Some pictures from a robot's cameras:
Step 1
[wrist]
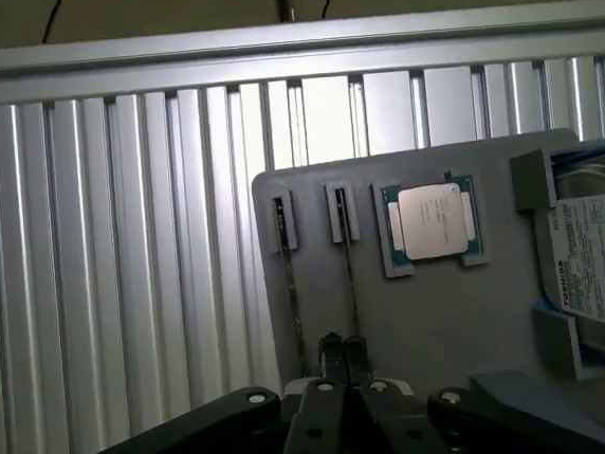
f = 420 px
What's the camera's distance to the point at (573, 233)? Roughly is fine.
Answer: About 21 centimeters.
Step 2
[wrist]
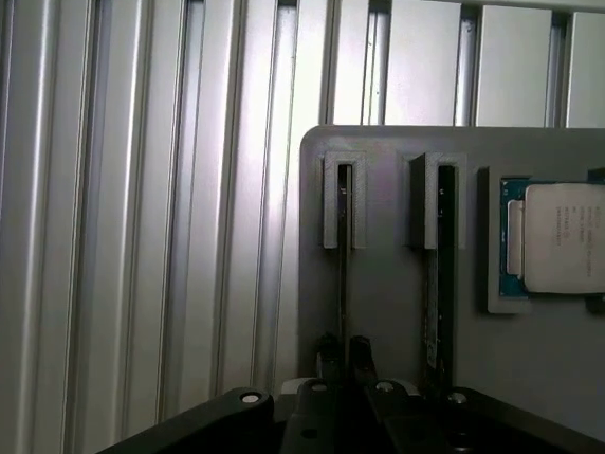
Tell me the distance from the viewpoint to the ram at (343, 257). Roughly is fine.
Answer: About 16 centimeters.
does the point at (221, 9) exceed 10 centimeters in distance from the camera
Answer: Yes.
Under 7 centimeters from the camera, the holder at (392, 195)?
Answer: No.
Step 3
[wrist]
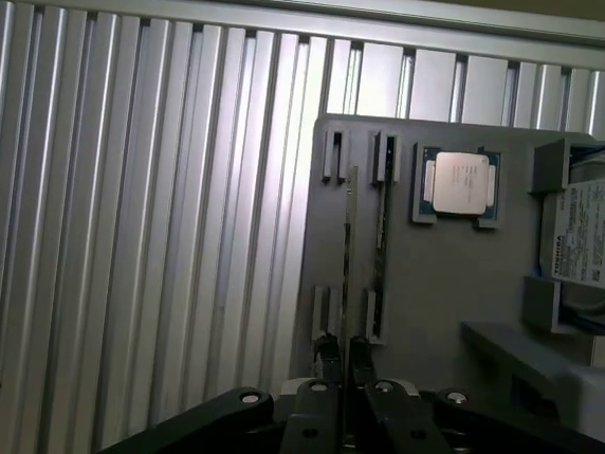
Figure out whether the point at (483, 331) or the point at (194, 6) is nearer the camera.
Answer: The point at (483, 331).
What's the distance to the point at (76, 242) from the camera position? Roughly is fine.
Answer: About 31 centimeters.
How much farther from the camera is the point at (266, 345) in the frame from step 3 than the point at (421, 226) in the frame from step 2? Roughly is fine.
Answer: 15 centimeters.
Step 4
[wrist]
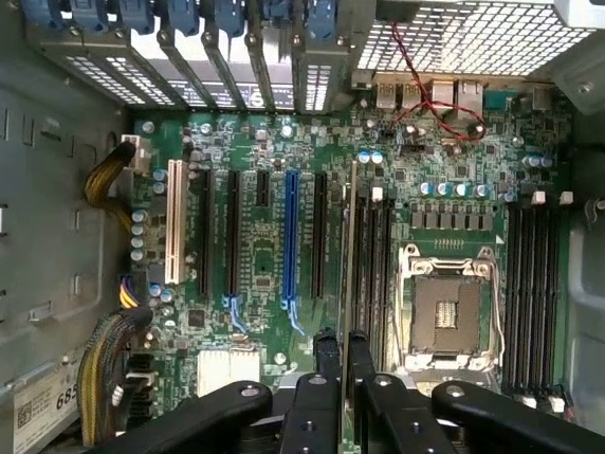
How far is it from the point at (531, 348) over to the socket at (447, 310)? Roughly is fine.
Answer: About 7 centimeters.
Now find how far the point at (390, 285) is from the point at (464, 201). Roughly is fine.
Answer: About 8 centimeters.
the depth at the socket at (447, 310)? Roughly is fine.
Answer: About 30 centimeters.
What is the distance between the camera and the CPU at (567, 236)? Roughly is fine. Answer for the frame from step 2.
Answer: About 16 centimeters.
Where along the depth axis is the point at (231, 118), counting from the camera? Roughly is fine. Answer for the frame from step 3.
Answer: About 31 centimeters.
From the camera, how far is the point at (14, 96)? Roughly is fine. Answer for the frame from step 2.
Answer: About 18 centimeters.
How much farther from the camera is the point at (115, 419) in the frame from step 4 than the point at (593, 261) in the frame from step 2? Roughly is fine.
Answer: 10 centimeters.
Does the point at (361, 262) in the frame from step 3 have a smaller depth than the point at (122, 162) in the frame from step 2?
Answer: No.
